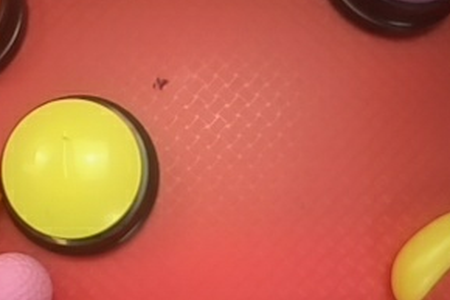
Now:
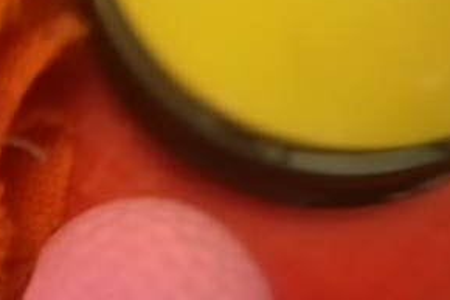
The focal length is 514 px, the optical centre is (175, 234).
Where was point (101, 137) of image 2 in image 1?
[4, 230]
